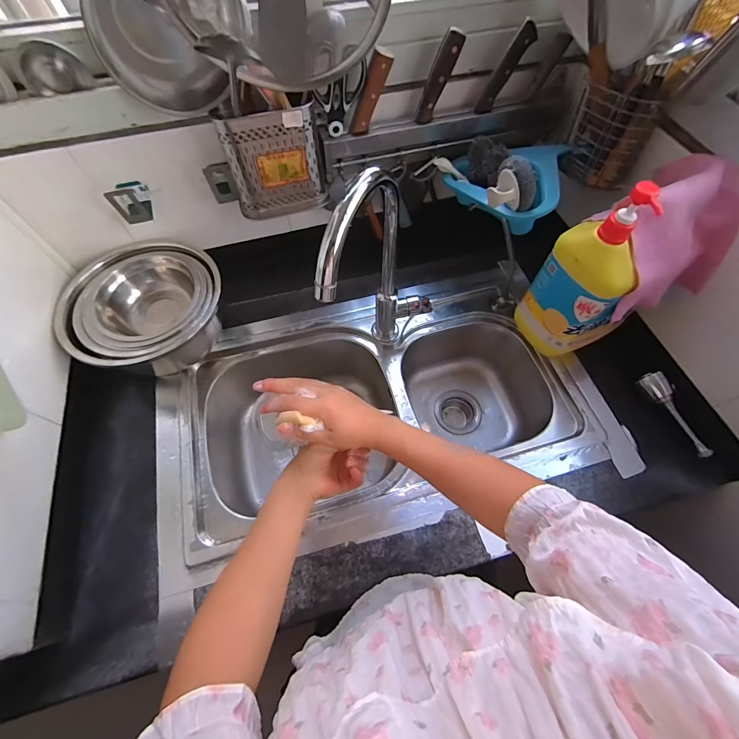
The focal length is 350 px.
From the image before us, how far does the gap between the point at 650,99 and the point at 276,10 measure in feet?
1.80

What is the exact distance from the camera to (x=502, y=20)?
1.919 feet

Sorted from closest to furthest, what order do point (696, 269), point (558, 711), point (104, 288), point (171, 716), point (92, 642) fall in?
1. point (558, 711)
2. point (171, 716)
3. point (92, 642)
4. point (696, 269)
5. point (104, 288)

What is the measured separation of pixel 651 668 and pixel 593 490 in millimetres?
475

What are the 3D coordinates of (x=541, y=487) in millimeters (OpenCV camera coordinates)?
(178, 122, 364)

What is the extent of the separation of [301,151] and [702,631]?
68.6 centimetres

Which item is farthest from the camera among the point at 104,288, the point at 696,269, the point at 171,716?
the point at 104,288

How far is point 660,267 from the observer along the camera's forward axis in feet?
1.68

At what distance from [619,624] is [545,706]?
8.6 cm

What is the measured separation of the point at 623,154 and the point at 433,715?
76.2 cm

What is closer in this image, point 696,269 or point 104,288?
point 696,269

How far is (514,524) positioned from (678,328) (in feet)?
1.71

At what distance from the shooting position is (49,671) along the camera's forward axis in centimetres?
47.4

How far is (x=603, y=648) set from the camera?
0.698 feet

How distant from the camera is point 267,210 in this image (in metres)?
0.62

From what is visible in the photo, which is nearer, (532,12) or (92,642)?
(92,642)

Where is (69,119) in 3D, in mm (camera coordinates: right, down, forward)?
(-441, -366, 519)

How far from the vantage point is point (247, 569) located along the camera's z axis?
352 millimetres

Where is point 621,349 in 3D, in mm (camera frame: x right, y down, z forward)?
(476, -38, 669)

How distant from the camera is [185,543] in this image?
21.30 inches

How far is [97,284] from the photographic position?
0.62 m

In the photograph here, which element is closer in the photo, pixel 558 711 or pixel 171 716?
pixel 558 711

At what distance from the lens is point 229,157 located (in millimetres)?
544
